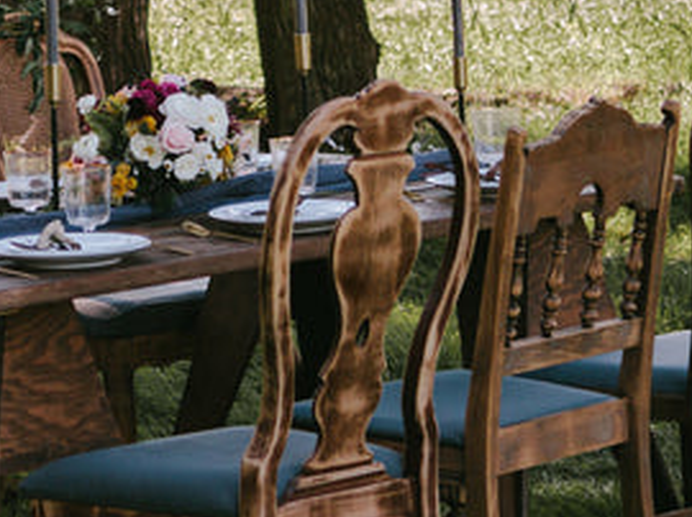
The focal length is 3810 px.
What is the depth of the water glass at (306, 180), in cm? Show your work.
Endpoints: (270, 138), (312, 193)
Physical size ≈ 14.0 cm
Size in pixels = √((312 - 270)² + (193 - 138)²) = 69 px
Distance from the camera = focal length × physical size / size in pixels = 3810 × 14.0 / 69 = 773.0 cm
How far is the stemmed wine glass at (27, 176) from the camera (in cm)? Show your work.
Endpoints: (27, 149), (27, 212)
Physical size ≈ 11.9 cm
Size in pixels = 212 - 149 = 63 px
Distance from the camera = focal length × physical size / size in pixels = 3810 × 11.9 / 63 = 719.7 cm
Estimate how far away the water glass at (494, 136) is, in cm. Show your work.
Endpoints: (486, 106), (486, 174)
Physical size ≈ 14.3 cm
Size in pixels = 174 - 106 = 68 px
Distance from the camera = focal length × physical size / size in pixels = 3810 × 14.3 / 68 = 801.2 cm
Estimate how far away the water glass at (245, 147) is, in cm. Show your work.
Endpoints: (246, 120), (246, 173)
Physical size ≈ 11.0 cm
Size in pixels = 173 - 120 = 53 px
Distance from the camera = focal length × physical size / size in pixels = 3810 × 11.0 / 53 = 790.8 cm
